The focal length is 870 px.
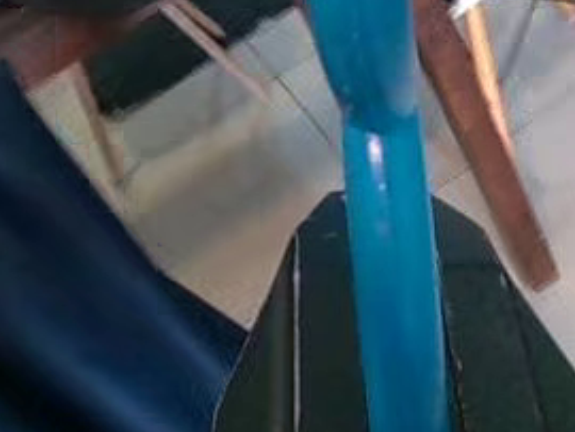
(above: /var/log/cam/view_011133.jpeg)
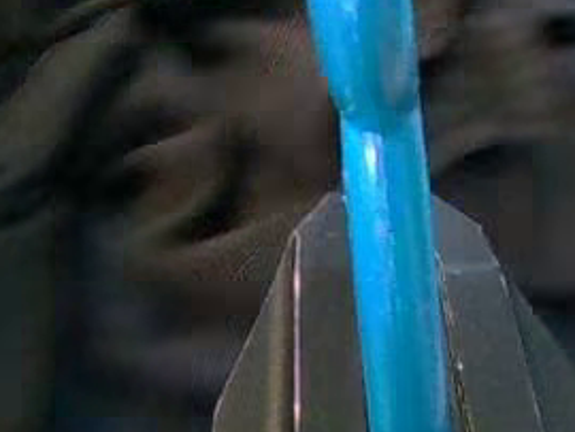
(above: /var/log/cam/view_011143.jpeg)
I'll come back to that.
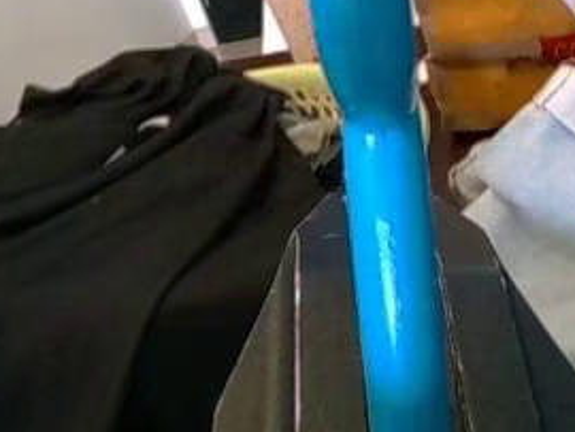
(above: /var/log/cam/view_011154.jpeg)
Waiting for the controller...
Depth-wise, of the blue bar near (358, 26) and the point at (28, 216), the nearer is the blue bar near (358, 26).
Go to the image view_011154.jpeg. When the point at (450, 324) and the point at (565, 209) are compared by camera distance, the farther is the point at (565, 209).
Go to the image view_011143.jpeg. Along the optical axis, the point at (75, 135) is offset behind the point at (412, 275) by 195 millimetres.
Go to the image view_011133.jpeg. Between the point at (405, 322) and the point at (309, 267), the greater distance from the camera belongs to the point at (309, 267).
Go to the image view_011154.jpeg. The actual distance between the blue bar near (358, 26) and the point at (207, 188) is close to 331 millimetres.
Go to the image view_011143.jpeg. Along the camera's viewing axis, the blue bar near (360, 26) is 59 millimetres out.
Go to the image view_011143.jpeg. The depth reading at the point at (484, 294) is 82 millimetres.
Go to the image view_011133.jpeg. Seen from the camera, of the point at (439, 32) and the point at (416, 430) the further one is the point at (439, 32).
